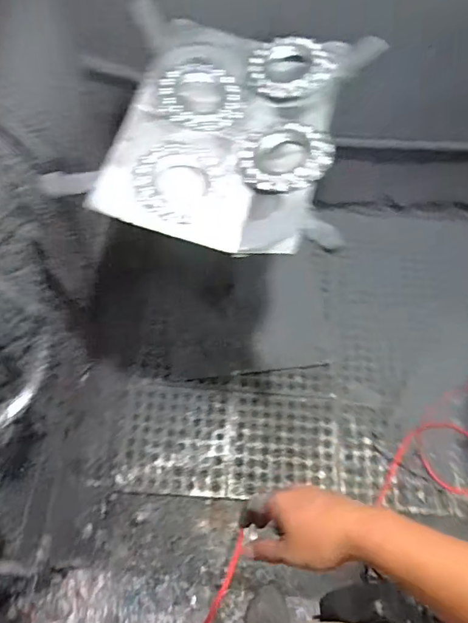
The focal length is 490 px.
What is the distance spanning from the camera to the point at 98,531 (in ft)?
4.202

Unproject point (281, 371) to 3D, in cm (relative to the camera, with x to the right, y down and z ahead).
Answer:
(14.5, 18.6, 149.6)

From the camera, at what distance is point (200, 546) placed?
1.268 metres

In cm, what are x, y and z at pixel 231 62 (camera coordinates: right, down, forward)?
(-0.4, -51.4, 100.5)

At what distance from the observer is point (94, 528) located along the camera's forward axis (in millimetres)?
1280

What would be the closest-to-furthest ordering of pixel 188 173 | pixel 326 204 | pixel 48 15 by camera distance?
pixel 188 173
pixel 48 15
pixel 326 204

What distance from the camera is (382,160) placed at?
151.6 cm

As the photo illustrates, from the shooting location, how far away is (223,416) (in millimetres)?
1414

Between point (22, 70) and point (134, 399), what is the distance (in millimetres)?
878

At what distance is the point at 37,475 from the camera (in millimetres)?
1304

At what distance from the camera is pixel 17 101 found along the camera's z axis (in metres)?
1.019

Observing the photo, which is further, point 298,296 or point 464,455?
point 298,296

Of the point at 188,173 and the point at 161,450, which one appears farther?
the point at 161,450

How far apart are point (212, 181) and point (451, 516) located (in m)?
1.074

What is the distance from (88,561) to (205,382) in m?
0.556

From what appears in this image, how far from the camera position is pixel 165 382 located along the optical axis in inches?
57.12

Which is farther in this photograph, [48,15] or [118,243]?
[118,243]

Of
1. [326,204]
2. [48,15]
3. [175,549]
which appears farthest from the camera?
[326,204]

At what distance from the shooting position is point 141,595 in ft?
4.025

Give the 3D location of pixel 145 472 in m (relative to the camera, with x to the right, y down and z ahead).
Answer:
(-0.245, 0.445, 1.348)

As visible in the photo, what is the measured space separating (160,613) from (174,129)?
1.135 meters

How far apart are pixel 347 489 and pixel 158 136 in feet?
3.330

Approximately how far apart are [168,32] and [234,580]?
1.284 m
